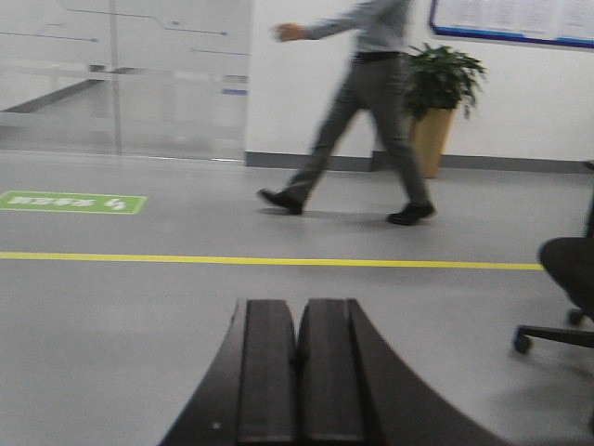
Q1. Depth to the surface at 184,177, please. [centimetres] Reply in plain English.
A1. The z-distance from the camera to the surface at 184,177 is 302 centimeters.

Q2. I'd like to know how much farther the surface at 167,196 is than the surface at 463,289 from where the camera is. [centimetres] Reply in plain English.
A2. Taking the surface at 463,289 as the reference, the surface at 167,196 is farther away by 75 centimeters.

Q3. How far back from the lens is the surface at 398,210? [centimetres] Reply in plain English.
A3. Seen from the camera, the surface at 398,210 lies at a depth of 277 centimeters.

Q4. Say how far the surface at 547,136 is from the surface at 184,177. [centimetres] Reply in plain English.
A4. The surface at 547,136 and the surface at 184,177 are 297 centimeters apart.

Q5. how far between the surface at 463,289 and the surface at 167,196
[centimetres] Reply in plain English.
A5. The 3D distance between the surface at 463,289 and the surface at 167,196 comes to 169 centimeters.

